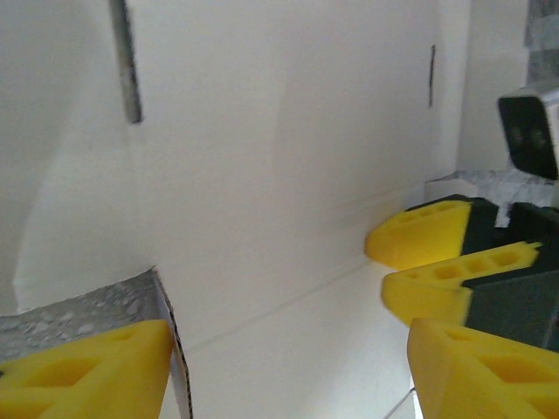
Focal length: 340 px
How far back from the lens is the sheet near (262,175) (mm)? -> approximately 151 millimetres
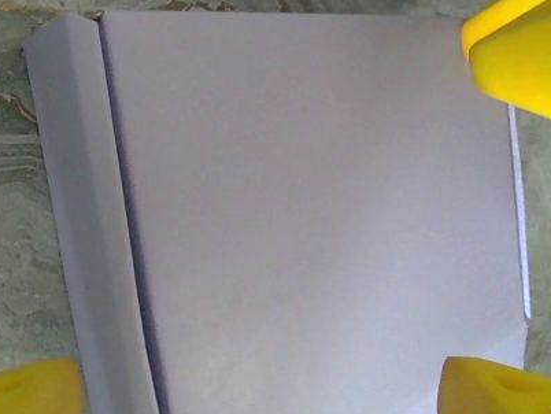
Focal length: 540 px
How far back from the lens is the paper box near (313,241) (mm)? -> approximately 162 millimetres
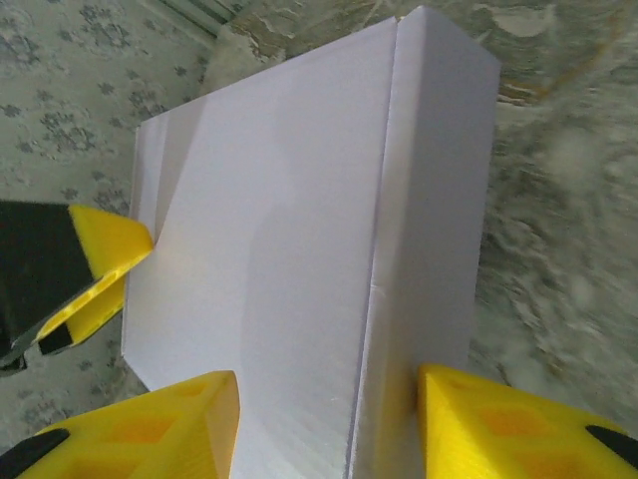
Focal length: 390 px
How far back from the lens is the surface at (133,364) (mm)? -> approximately 209 millimetres
